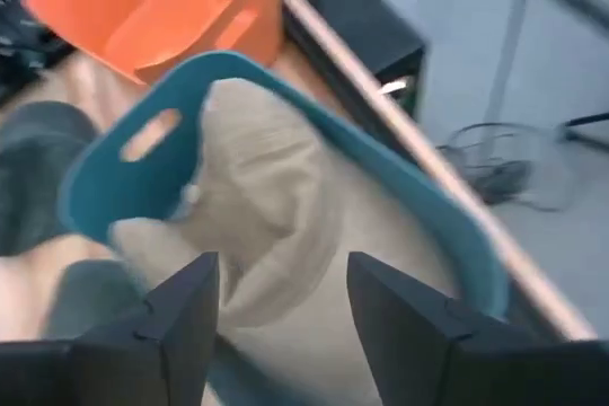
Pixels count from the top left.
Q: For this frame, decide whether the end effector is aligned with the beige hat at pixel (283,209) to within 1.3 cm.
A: No
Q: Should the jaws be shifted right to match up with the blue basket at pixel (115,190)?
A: No
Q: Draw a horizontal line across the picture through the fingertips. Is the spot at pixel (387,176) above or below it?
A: Above
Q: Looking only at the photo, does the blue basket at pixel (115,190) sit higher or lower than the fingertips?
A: Higher
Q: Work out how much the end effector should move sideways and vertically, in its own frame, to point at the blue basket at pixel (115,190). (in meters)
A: left 0.129 and down 0.043
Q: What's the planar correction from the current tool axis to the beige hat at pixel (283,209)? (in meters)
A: right 0.008 and down 0.026
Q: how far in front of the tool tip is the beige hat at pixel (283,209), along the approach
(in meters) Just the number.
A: 0.116
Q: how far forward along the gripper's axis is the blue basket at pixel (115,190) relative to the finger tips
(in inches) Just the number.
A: 8.1
